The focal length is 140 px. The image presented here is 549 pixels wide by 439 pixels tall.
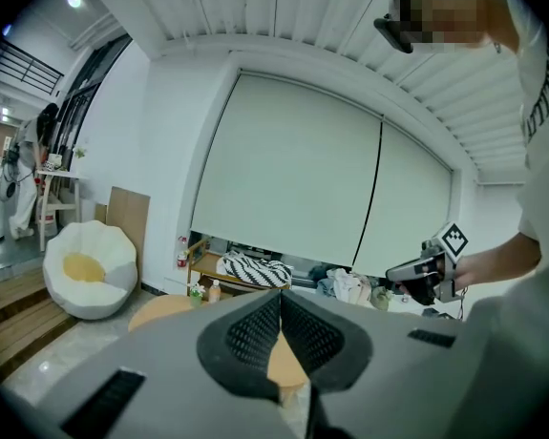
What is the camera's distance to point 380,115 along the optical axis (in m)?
1.298

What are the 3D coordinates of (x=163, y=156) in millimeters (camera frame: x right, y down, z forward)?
(-1027, -575, 1100)

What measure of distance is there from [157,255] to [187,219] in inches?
18.45

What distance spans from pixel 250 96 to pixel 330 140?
981 mm

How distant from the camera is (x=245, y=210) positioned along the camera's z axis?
1.377 m

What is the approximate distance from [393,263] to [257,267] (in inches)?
68.81

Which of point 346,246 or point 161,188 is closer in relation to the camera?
point 161,188

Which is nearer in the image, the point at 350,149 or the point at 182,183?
the point at 182,183

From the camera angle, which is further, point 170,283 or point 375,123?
point 375,123

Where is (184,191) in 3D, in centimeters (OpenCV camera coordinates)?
(-78.9, -24.7, 115.3)

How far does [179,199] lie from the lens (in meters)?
1.133

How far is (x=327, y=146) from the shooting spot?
4.402 feet

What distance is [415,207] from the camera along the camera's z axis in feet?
4.736

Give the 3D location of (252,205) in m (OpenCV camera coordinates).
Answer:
(-0.211, -0.133, 1.375)

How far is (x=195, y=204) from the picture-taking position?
135.5 centimetres

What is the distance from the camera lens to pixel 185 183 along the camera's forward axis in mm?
1138

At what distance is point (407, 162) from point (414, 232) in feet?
3.116

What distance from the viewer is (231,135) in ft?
4.279

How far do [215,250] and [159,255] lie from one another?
859 mm

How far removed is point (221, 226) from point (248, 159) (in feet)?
2.317

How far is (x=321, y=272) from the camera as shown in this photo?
1676mm
